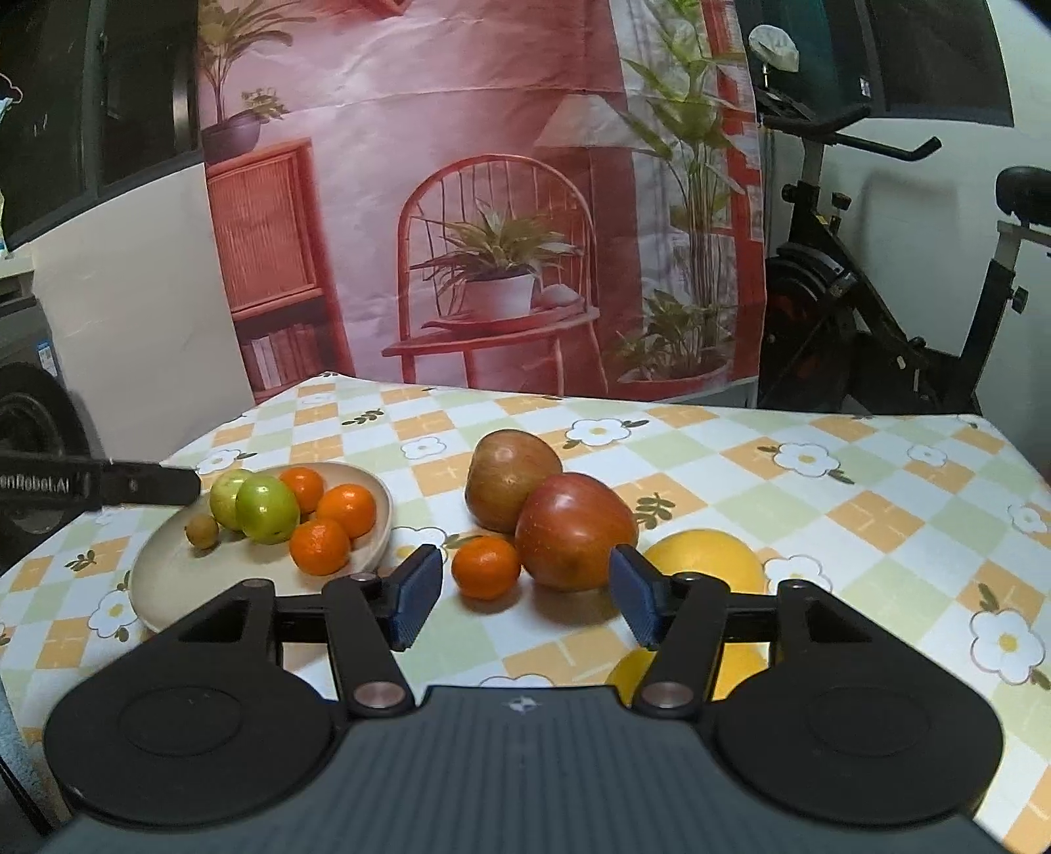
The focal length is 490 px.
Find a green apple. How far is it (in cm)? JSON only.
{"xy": [268, 508], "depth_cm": 28.7}
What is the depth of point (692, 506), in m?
0.310
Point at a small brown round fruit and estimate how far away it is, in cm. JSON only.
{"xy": [512, 464], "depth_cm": 28.6}
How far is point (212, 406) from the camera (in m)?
1.100
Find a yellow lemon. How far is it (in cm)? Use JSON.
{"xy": [713, 552], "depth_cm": 19.2}
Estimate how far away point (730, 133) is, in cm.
95.6
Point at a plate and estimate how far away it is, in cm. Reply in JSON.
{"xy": [173, 579], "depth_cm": 26.7}
